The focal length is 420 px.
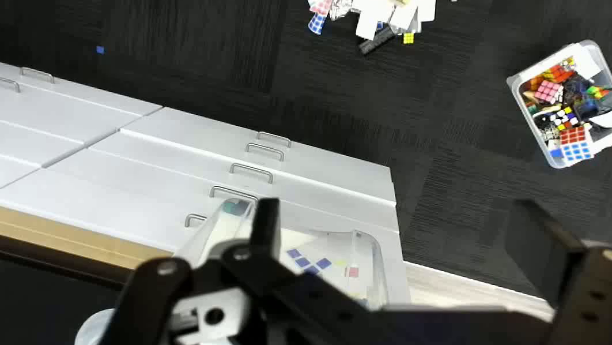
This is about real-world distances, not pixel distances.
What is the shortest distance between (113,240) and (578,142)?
1263 mm

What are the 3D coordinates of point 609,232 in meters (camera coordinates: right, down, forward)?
(1.077, 0.212, 1.478)

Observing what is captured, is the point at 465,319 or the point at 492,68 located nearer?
the point at 465,319

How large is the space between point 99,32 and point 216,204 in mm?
927

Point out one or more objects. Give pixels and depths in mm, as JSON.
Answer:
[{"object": "bin", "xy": [367, 257], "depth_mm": 528}]

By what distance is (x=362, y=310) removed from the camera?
3.44 inches

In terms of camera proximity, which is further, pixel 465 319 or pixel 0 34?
pixel 0 34

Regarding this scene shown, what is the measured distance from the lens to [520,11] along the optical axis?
1.265 m

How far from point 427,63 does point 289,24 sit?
18.28 inches

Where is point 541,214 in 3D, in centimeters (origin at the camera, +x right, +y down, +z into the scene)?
(7.8, 1.4, 13.9)

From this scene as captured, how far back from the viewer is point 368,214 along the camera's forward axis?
3.407 ft

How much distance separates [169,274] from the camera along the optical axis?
4.12 inches

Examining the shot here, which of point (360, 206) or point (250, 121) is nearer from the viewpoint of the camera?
point (360, 206)

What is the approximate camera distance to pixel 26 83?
1335 mm

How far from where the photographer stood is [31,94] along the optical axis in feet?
4.152

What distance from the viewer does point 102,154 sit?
1.016 meters

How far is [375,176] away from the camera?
1.282 meters

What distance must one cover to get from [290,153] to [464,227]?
0.724 meters
